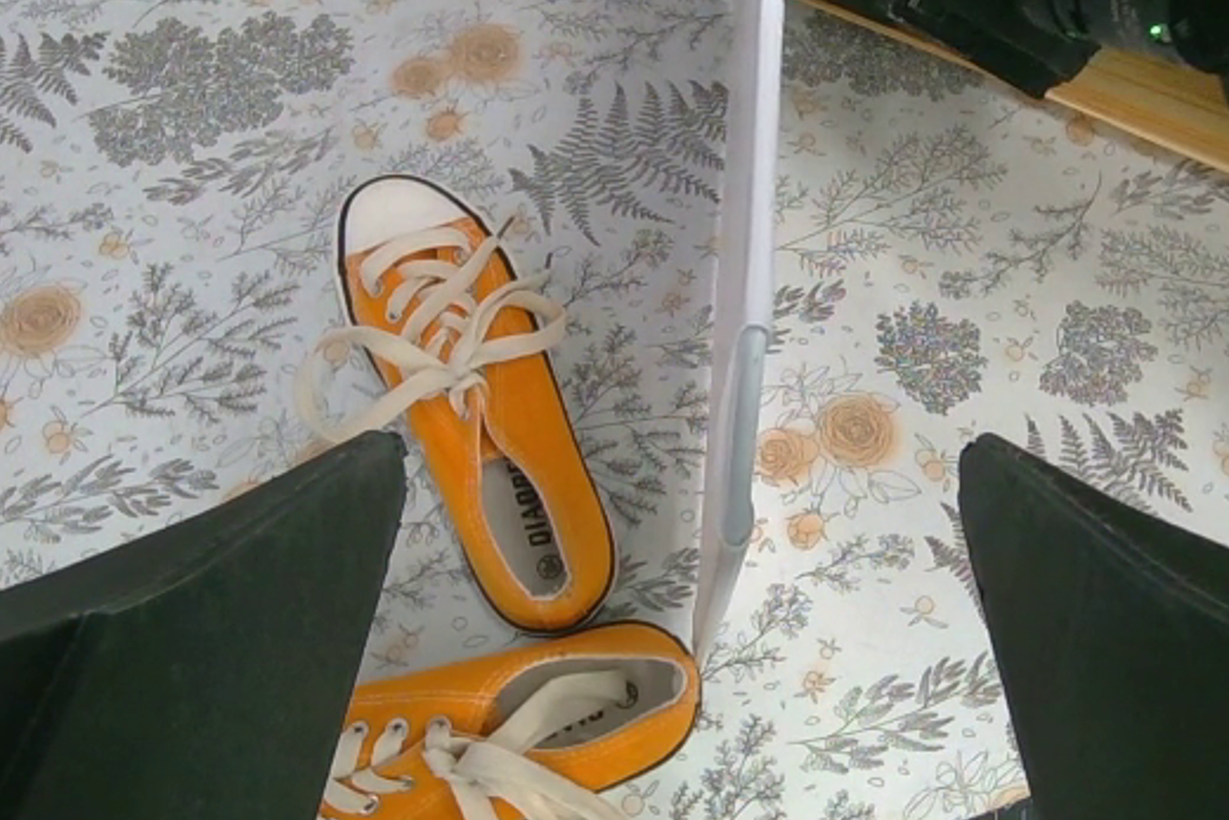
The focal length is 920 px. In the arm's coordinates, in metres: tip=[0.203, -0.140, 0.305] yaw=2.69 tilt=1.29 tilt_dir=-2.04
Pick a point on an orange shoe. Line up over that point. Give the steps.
Orange shoe: at (454, 332)
Going straight down, the gripper lands at: (662, 629)
Offset right in the picture ≈ -0.097 m
Offset up in the picture ≈ 0.131 m
Picture right, in the arm's axes = (cos(yaw), sin(yaw)) = (cos(2.69), sin(2.69)) = (-0.900, 0.436)
Picture up, in the arm's axes = (-sin(yaw), cos(yaw)) = (-0.436, -0.900)
Move = offset right × picture right + offset up × picture up = -0.097 × (-0.900, 0.436) + 0.131 × (-0.436, -0.900) = (0.030, -0.160) m
New position = tip + move = (0.203, -0.140) + (0.030, -0.160) = (0.233, -0.300) m
Length of the move = √(0.030² + (-0.160)²) = 0.163 m
Lined up to begin with (within 0.02 m)? 0.163 ≥ 0.02, so no
